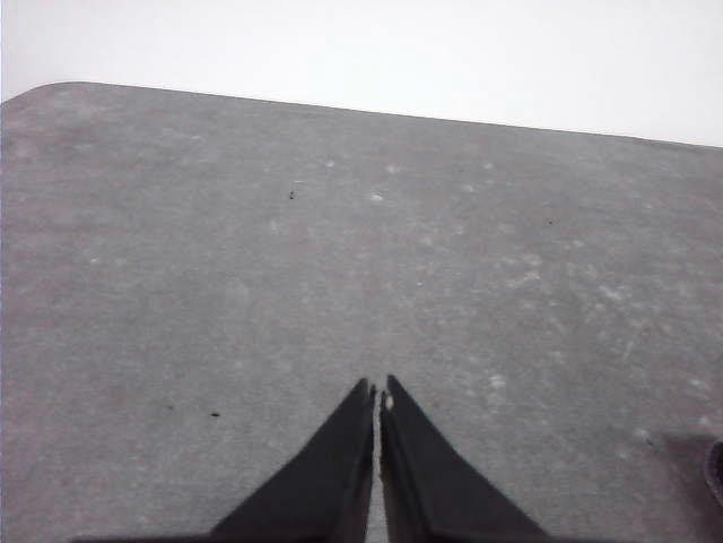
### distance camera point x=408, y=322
32.9 centimeters

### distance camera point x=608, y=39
65.3 centimeters

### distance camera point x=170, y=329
30.1 centimeters

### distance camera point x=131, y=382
26.5 centimeters

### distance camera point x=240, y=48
65.5 centimeters

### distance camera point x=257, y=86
68.2 centimeters

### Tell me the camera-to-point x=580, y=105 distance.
70.3 centimeters

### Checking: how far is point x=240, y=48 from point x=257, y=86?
5.0 centimeters

